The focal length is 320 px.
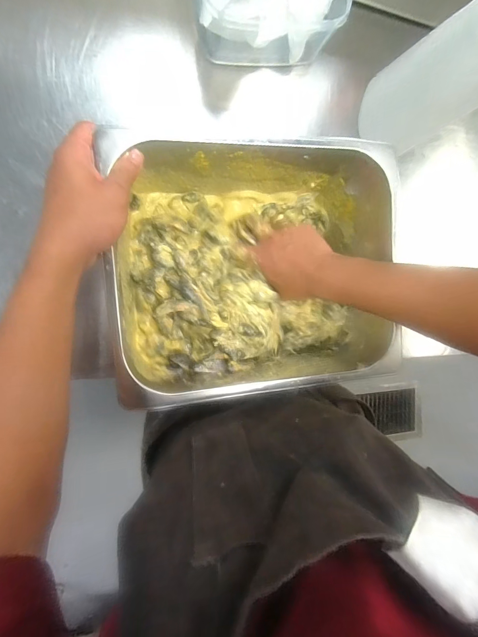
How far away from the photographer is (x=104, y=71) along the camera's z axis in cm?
42.6

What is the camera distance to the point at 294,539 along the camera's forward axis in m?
0.148

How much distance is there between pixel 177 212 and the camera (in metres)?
0.418

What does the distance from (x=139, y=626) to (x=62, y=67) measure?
571 mm

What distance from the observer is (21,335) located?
0.228 meters

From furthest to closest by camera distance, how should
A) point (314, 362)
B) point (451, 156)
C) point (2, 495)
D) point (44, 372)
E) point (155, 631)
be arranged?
point (451, 156) > point (314, 362) > point (44, 372) > point (2, 495) > point (155, 631)

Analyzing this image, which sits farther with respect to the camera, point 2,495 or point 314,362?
point 314,362

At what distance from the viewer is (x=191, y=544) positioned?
0.199 metres

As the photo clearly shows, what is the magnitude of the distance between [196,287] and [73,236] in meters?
0.158

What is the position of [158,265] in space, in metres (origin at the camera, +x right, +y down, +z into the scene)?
(-0.099, -0.064, 0.388)

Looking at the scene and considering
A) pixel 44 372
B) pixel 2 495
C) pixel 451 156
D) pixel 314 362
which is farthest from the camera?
pixel 451 156

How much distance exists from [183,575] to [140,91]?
1.822 ft

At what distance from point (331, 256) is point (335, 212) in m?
0.124

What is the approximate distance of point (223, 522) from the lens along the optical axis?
20.5cm

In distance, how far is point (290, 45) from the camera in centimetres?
46.1

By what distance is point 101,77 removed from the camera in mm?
424

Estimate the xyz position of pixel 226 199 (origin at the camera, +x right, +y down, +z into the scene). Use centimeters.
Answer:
(-1.8, -16.3, 43.9)

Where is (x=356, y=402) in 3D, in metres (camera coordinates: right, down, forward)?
(0.180, 0.130, 0.488)

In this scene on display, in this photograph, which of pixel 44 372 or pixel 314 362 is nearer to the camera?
pixel 44 372

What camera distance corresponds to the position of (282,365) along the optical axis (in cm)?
39.0

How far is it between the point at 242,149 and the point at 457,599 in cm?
36.3

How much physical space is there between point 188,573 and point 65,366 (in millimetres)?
180

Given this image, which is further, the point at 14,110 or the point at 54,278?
the point at 14,110
